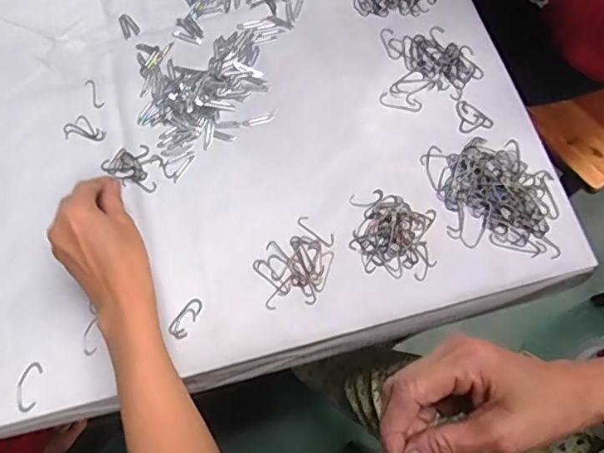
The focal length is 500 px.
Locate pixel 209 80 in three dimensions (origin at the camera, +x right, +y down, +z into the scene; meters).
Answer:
(-0.101, -0.159, 0.540)

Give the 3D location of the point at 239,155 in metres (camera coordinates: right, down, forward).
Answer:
(-0.066, -0.075, 0.522)

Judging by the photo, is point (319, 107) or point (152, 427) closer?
point (152, 427)

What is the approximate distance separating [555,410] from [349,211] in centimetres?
26.4

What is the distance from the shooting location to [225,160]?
51.9 centimetres

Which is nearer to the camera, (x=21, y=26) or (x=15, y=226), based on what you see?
(x=15, y=226)

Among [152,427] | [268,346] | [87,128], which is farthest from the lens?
[87,128]

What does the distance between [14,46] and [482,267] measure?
0.557 meters

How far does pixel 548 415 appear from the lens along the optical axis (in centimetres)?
27.9

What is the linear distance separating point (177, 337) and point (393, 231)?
22.9 centimetres

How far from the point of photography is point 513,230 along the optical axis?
500 millimetres

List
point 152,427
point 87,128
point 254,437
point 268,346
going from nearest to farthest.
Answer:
point 152,427, point 268,346, point 87,128, point 254,437

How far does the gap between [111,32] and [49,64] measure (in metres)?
0.078

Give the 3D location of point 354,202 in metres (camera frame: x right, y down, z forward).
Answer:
(0.052, -0.024, 0.505)

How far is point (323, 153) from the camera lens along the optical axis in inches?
20.71

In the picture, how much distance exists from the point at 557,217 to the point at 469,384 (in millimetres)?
300

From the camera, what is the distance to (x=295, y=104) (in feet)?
1.786

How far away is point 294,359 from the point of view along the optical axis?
1.569ft

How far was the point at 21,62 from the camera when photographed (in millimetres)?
543

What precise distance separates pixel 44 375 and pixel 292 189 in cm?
29.0

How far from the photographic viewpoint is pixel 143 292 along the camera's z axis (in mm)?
375

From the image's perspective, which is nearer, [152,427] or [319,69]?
[152,427]

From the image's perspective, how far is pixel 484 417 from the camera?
280mm
